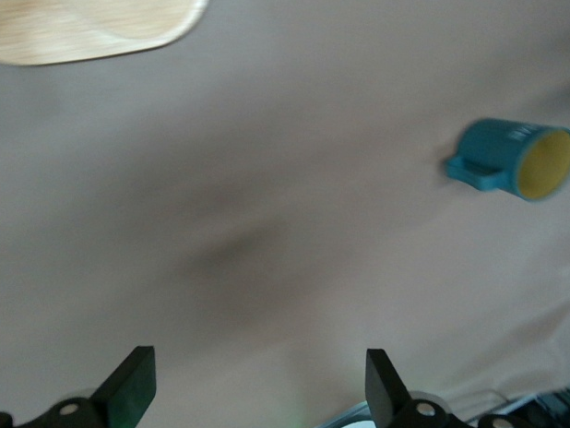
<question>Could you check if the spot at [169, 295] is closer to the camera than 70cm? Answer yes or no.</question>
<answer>yes</answer>
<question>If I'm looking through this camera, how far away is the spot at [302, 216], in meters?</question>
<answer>0.418m</answer>
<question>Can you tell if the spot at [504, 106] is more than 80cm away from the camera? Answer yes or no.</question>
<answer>no</answer>
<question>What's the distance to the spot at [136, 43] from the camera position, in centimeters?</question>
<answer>30.4cm</answer>
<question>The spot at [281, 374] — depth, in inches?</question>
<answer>19.8in</answer>
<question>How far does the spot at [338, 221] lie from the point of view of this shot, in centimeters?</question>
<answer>43.4cm</answer>
